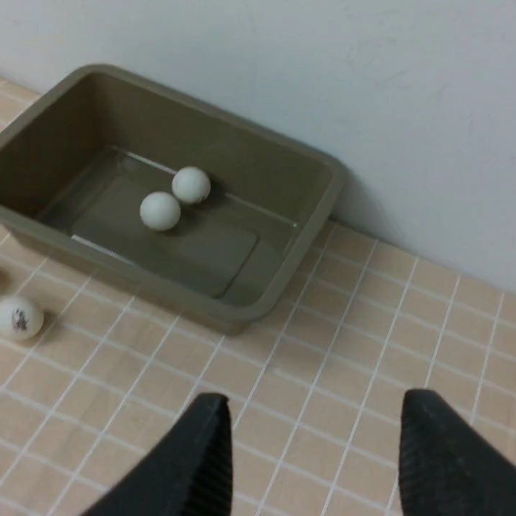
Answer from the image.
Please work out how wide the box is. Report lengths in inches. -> About 12.0in across.
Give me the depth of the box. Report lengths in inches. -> The box sits about 20.6in away.
